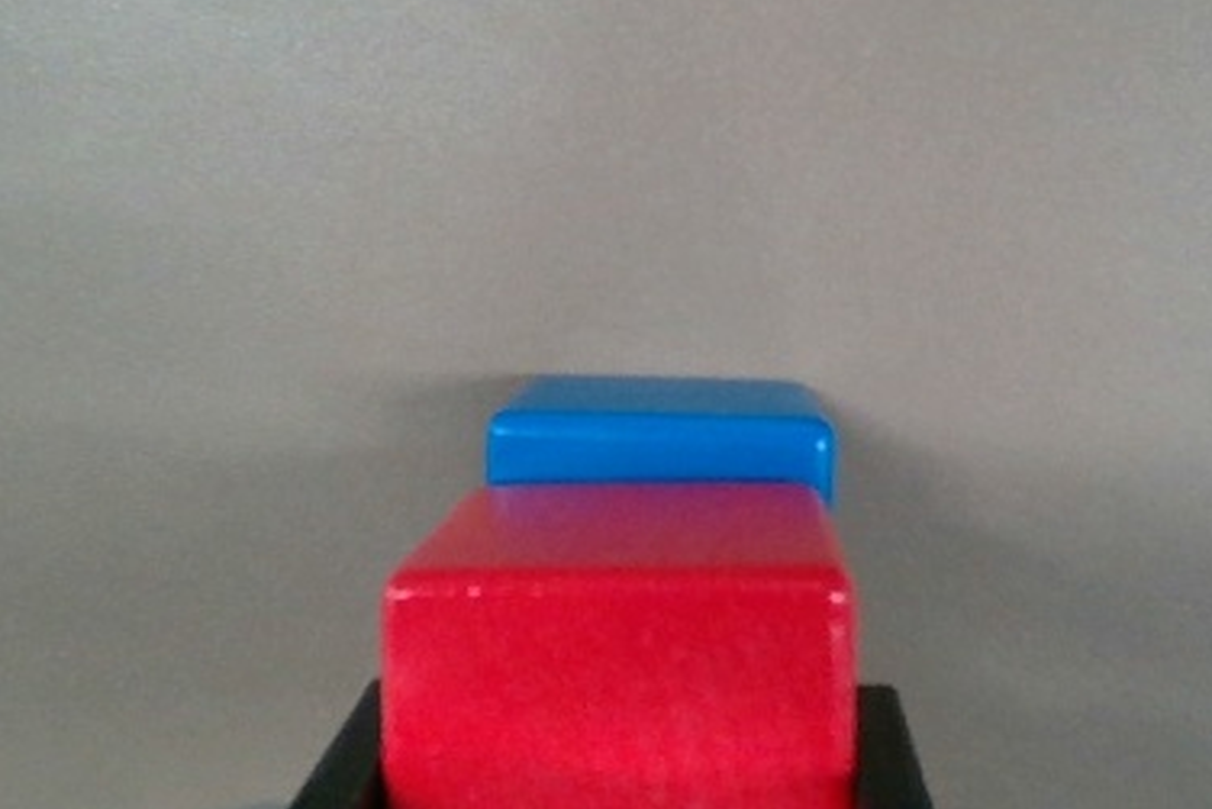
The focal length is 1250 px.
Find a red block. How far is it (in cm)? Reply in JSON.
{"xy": [620, 681], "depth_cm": 13.1}
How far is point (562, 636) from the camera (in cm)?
13.1
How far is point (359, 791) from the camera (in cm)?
12.9
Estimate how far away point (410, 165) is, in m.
0.218
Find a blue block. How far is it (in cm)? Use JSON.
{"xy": [568, 427], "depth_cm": 17.8}
